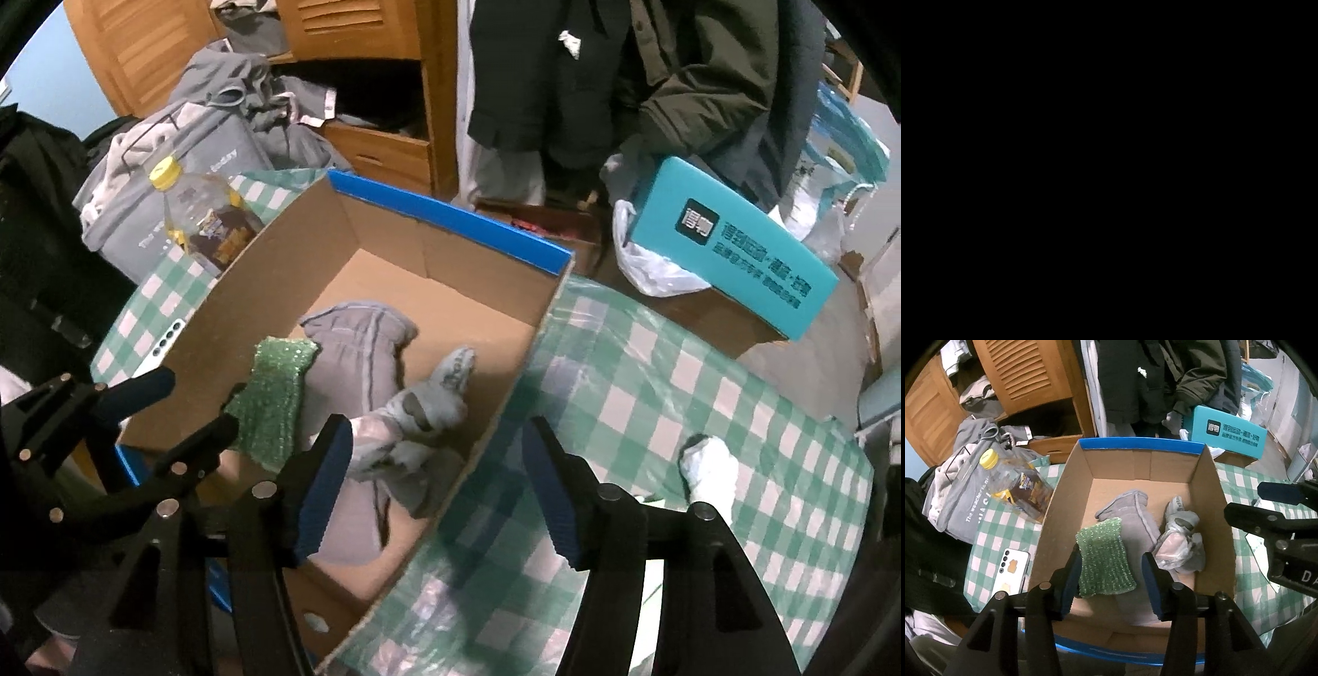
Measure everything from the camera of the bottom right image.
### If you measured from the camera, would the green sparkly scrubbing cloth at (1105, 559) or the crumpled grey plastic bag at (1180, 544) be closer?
The crumpled grey plastic bag.

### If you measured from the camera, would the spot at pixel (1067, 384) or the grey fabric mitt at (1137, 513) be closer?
The grey fabric mitt at (1137, 513).

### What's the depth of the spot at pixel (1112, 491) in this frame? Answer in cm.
Roughly 32.7 centimetres.

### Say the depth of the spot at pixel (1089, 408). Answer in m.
Roughly 0.616 metres.

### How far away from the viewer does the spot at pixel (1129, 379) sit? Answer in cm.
Roughly 35.6 centimetres.

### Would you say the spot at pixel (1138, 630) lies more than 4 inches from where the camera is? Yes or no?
Yes.

